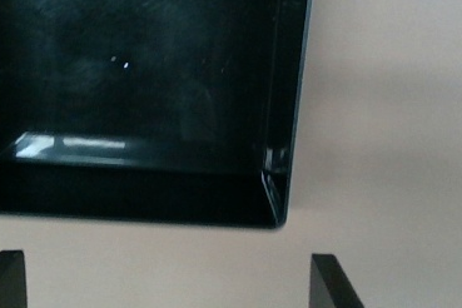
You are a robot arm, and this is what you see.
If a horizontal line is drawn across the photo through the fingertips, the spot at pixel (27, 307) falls below it.
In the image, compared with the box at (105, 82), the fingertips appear lower.
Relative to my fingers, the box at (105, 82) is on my left.
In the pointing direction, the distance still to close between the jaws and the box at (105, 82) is 344 mm.
